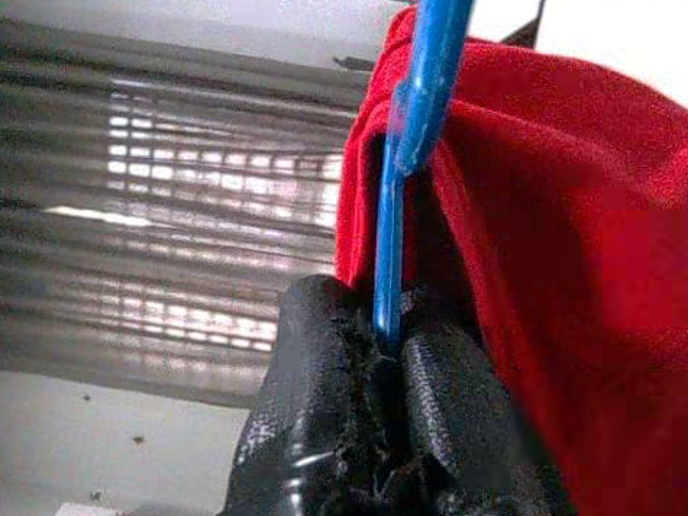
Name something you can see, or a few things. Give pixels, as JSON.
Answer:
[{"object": "blue hanger", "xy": [425, 110]}]

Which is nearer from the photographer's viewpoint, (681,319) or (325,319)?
(325,319)

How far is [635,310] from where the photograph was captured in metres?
0.104

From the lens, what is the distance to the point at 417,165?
2.84 inches

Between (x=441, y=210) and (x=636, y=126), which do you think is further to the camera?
(x=636, y=126)

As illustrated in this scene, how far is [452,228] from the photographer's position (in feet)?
0.289

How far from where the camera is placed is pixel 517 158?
3.89 inches

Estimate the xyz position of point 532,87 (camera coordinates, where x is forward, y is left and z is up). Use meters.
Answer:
(0.119, -0.038, 0.034)

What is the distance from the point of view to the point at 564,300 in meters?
0.104

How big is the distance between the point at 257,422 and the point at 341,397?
0.40 inches

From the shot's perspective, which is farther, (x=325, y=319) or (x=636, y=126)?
(x=636, y=126)

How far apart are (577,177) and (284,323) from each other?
57 millimetres

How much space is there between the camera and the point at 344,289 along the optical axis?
0.269 feet

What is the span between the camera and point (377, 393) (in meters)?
0.070

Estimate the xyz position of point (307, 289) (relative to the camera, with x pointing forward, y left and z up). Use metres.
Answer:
(0.082, 0.005, -0.004)

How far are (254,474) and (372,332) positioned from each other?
0.026 m

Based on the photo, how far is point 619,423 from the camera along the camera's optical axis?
4.20 inches
